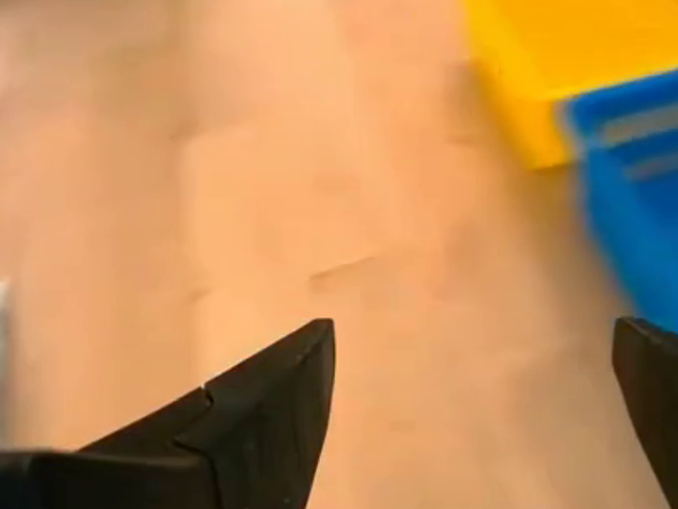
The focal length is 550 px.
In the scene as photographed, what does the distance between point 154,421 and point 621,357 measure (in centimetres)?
8.0

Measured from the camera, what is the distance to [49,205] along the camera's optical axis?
0.929 feet

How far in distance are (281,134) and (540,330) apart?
0.16 meters

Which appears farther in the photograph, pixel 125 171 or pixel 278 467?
pixel 125 171

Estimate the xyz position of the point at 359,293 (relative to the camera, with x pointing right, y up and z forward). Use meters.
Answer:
(0.009, -0.016, 0.224)

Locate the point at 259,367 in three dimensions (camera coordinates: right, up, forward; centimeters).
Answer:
(-1.1, -1.7, 8.4)

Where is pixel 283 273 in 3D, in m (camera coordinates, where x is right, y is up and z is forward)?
(-0.022, -0.008, 0.236)

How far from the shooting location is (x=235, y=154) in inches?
11.00

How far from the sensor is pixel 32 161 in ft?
0.99

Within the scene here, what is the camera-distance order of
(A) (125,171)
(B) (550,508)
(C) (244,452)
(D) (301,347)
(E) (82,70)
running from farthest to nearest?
1. (E) (82,70)
2. (A) (125,171)
3. (B) (550,508)
4. (D) (301,347)
5. (C) (244,452)

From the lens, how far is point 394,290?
221 millimetres

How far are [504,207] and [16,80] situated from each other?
0.958 ft

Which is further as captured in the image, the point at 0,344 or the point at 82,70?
the point at 82,70

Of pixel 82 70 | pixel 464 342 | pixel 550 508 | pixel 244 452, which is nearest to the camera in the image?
pixel 244 452

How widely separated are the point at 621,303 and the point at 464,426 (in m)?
0.08

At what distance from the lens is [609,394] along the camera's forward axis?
0.596ft

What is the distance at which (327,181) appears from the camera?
0.26m

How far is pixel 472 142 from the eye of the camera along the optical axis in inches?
10.04

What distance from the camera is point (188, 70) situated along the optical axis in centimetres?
32.3

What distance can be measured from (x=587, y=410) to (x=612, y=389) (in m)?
0.01

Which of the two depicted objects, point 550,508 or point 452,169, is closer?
point 550,508

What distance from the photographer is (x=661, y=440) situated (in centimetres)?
8.2

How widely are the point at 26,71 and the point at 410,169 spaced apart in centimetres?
24.4
